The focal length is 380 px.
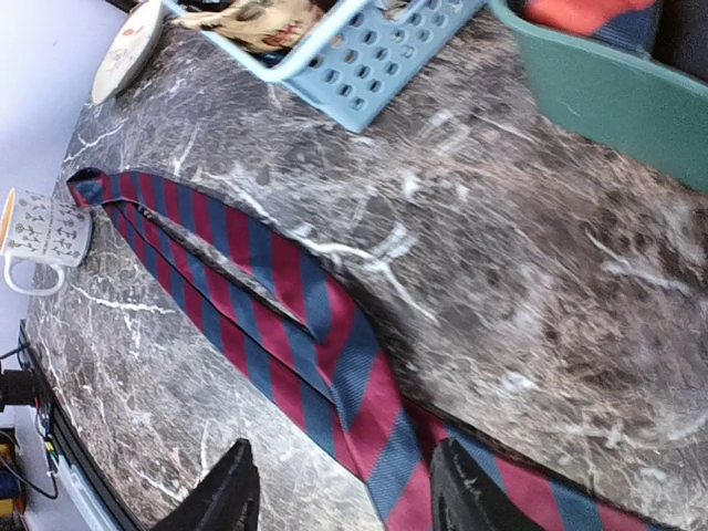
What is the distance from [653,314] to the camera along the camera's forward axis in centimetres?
13.4

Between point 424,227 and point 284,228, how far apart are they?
96 mm

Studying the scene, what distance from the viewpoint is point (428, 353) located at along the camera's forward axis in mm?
188

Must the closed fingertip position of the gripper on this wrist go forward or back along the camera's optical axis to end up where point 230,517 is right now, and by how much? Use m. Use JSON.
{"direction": "back", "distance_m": 0.022}

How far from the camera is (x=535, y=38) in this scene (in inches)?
4.01

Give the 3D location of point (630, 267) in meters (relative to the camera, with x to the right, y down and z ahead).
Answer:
(0.135, 0.000, 0.143)

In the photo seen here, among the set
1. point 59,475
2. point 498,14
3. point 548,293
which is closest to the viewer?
point 498,14

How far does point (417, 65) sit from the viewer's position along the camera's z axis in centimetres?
20.8

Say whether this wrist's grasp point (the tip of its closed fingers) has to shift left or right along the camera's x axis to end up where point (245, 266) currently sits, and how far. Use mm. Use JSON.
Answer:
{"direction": "left", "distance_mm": 69}

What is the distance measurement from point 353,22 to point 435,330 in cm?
16.1

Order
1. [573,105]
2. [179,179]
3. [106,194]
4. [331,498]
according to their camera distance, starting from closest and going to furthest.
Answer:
[573,105]
[331,498]
[179,179]
[106,194]

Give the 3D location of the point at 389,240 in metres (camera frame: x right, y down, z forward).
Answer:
(0.026, -0.014, 0.210)

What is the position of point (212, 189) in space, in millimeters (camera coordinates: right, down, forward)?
(-108, -63, 298)

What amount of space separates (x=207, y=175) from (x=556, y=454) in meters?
0.32

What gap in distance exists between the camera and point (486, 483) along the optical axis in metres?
0.07

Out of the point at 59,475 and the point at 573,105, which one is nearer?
the point at 573,105

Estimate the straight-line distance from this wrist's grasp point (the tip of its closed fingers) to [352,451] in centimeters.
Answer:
9.3

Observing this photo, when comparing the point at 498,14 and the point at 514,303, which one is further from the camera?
the point at 514,303

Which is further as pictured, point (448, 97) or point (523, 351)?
point (448, 97)

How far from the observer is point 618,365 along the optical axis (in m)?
0.14

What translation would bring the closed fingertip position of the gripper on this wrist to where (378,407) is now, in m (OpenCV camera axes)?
(0.017, 0.017, 0.083)

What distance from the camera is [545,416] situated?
0.15 m

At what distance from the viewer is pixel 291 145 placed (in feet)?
0.85

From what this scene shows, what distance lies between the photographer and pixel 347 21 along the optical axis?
0.517 feet

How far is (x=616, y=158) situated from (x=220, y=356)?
28.1 centimetres

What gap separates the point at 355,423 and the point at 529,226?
0.431ft

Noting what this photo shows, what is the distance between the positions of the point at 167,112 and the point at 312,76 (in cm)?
28.0
